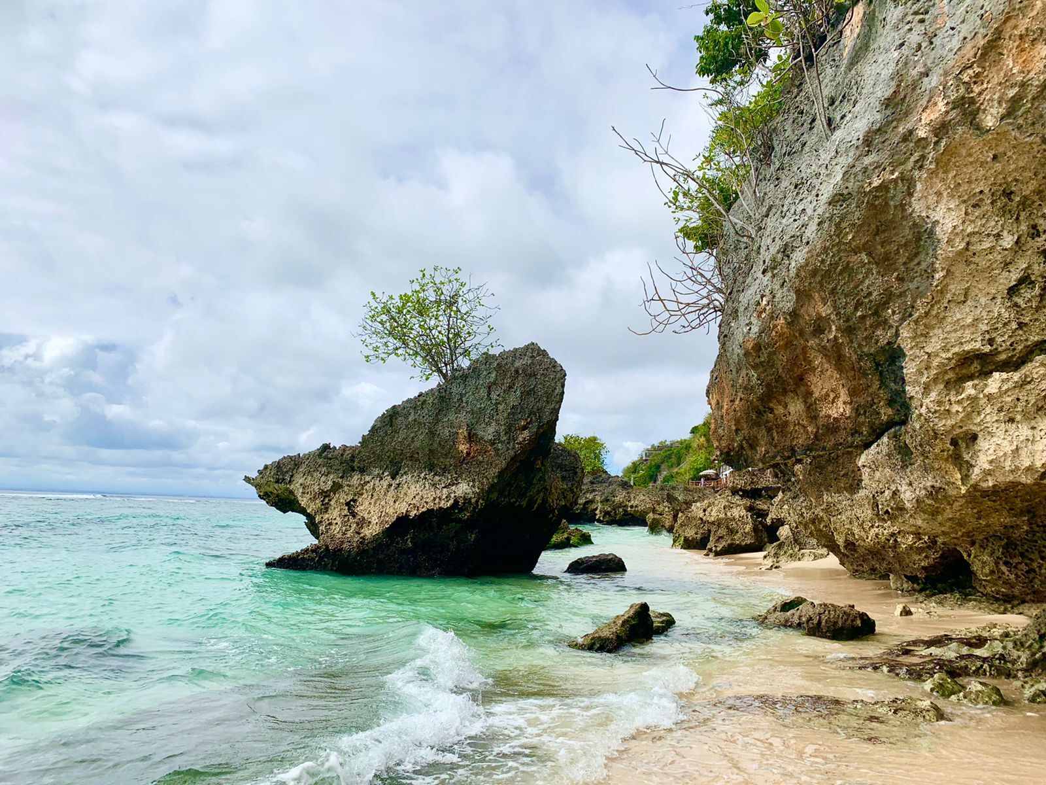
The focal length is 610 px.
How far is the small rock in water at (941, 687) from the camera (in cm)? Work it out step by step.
Edge pixels: (933, 676), (958, 694)
True size ≈ 25.9 cm
Apparent size = √((958 - 933)² + (694 - 676)²) = 31 px
Depth = focal length · true size / apparent size = 610 · 25.9 / 31 = 509.6 cm
